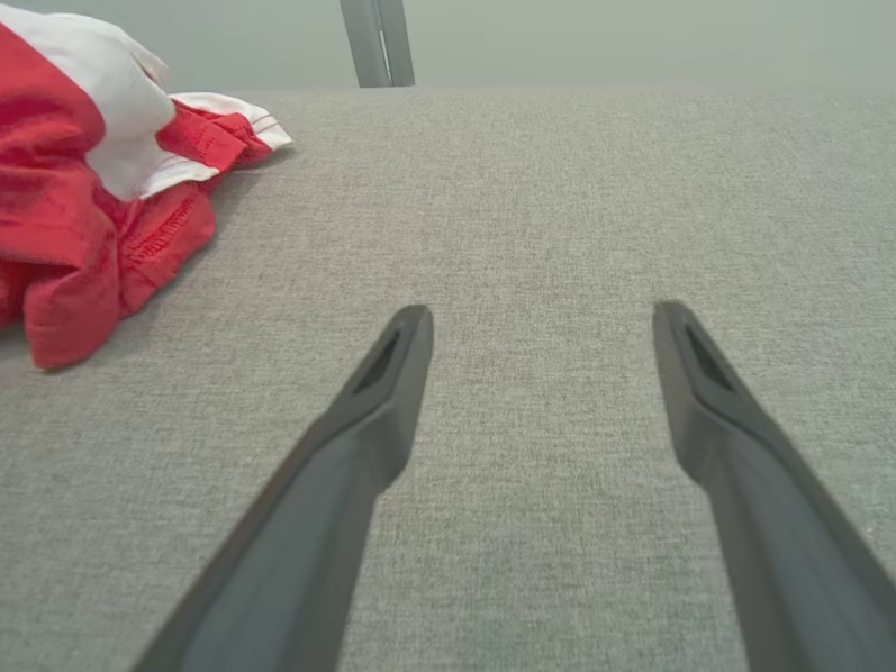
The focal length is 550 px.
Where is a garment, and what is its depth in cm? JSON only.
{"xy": [30, 214], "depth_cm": 18.1}
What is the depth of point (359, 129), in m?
0.337
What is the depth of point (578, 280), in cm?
22.7
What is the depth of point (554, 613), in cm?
14.2
